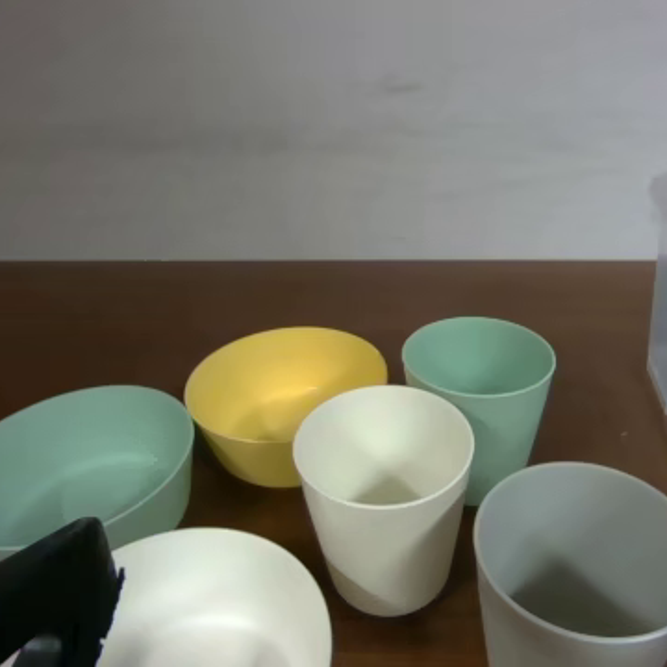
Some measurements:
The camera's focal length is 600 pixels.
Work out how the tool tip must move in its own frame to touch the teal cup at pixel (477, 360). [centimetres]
right by 4.0, down by 9.5 and forward by 23.9
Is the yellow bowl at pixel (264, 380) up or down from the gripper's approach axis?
down
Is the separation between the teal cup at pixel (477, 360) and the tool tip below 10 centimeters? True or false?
false
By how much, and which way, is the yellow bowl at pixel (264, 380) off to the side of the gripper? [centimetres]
left by 9.8
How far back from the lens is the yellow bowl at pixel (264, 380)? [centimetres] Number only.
41.1
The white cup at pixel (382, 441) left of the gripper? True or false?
true
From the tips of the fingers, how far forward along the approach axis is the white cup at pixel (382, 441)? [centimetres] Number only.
17.4
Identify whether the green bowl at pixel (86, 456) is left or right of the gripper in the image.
left
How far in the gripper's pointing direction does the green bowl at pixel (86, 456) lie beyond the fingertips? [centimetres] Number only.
21.7
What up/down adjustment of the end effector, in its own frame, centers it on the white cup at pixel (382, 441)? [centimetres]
down by 10.6
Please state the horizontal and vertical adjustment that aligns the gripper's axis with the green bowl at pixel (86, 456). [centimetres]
left by 19.1 and down by 14.9
